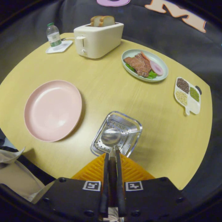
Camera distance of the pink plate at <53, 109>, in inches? I'd estimate 11.1 inches.
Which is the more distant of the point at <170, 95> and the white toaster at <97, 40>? The point at <170, 95> is the farther one.
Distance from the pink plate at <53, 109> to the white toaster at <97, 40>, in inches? Looks like 11.8 inches.
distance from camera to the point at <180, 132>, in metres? About 0.283 metres.
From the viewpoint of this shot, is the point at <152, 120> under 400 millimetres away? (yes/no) yes
